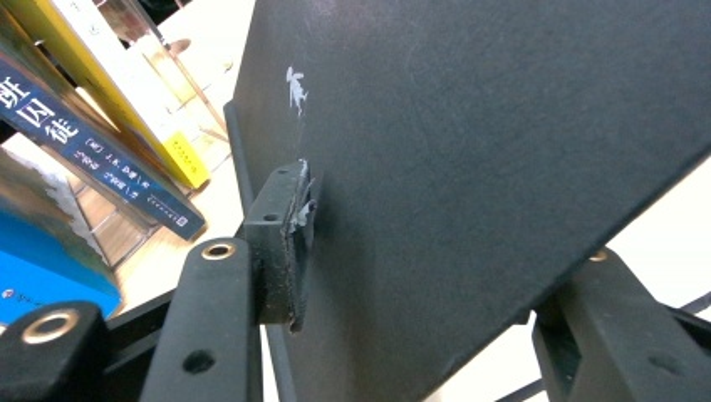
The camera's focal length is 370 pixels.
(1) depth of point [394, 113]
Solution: 0.085 m
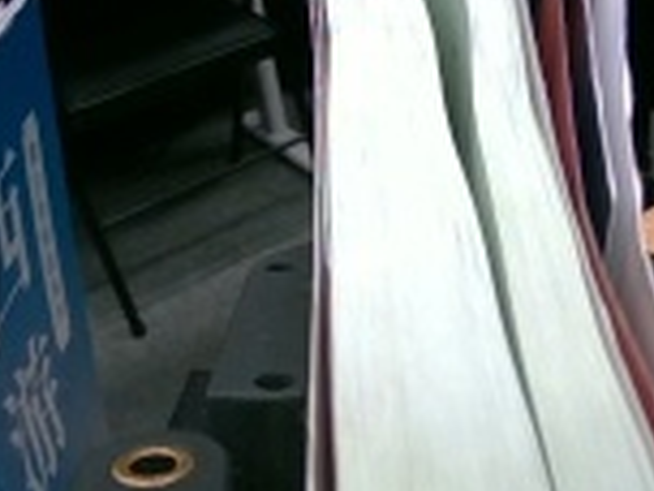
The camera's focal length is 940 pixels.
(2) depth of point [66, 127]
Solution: 1.482 m
